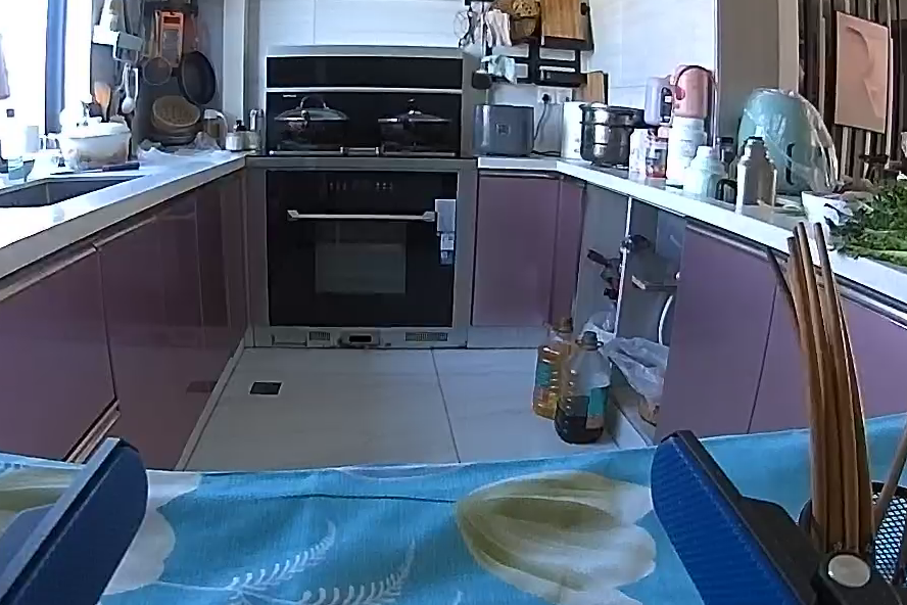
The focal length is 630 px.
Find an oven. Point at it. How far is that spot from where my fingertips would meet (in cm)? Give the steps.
Where the fingertips would meet: pixel (397, 427), depth ≈ 13.1 cm
Oven: pixel (366, 245), depth ≈ 245.8 cm
Forward = object depth − fingertip depth = 245.8 − 13.1 = 232.7 cm
Right of the fingertips ≈ -12.6 cm
Down from the fingertips ≈ -10.3 cm
Straight-line distance = √(forward² + right² + down²) = √(232.7² + (-12.6)² + (-10.3)²) = 233.3 cm
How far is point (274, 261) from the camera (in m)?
2.447
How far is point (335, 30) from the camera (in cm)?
276.8
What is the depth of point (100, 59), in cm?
208.6
